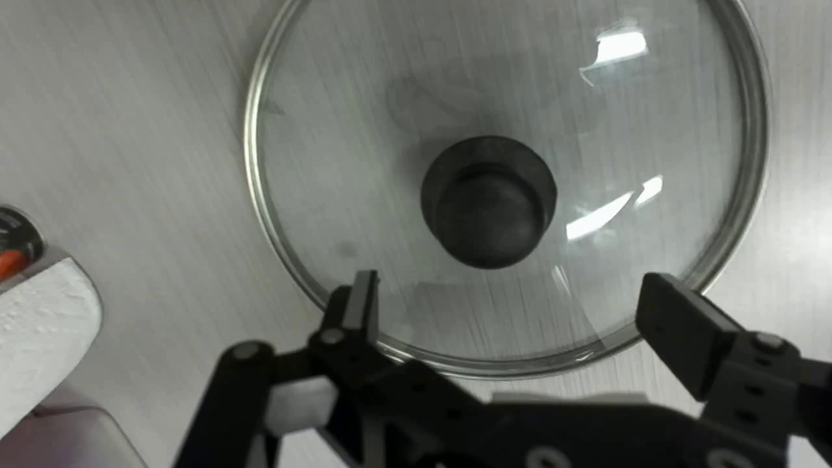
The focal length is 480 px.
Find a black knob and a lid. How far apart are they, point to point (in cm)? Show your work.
Black knob: at (489, 190), depth ~ 19.7 cm
Lid: at (507, 147), depth ~ 20.7 cm
Offset in the image plane ~ 2.2 cm
Depth offset = 20.7 - 19.7 = 1.0 cm
Total distance = sqrt(offset in the image plane**2 + depth offset**2) = sqrt(2.2**2 + 1.0**2) = 2.4 cm
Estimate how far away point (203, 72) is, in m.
0.24
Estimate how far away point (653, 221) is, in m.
0.24
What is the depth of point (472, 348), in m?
0.29
